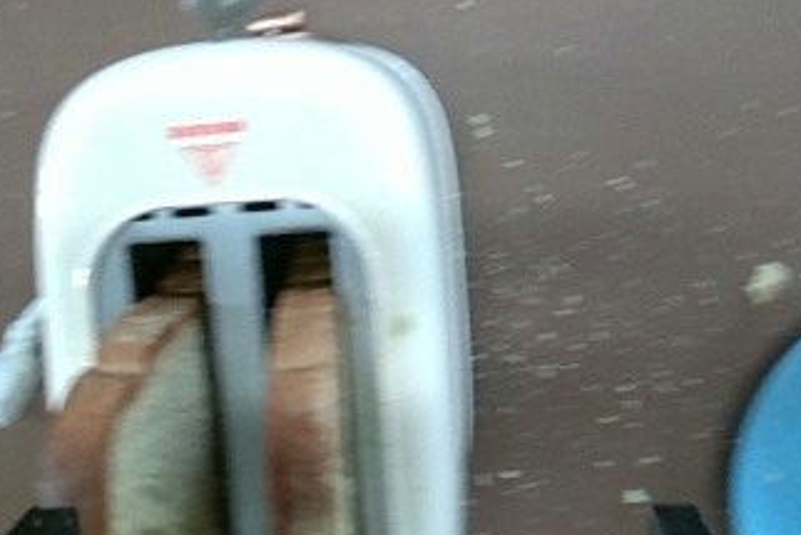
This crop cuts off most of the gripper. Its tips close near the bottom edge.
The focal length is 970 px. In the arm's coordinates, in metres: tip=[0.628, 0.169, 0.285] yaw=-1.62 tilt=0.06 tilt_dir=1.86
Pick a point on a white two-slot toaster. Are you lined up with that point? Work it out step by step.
White two-slot toaster: pixel (247, 140)
Where the gripper would land: (421, 312)
Gap right in the image ~ -0.052 m
Gap up in the image ~ 0.056 m
Image right, in the arm's axes = (cos(yaw), sin(yaw)) = (cos(-1.62), sin(-1.62)) = (-0.049, -0.999)
Image up, in the arm's axes = (-sin(yaw), cos(yaw)) = (0.999, -0.049)
Move = gap right * image right + gap up * image up = -0.052 * (-0.049, -0.999) + 0.056 * (0.999, -0.049) = (0.058, 0.049) m
New position = tip + move = (0.628, 0.169) + (0.058, 0.049) = (0.686, 0.218) m
Length of the move = sqrt(0.058**2 + 0.049**2) = 0.076 m
Lined up (within 0.02 m)? 0.076 >= 0.02, so no
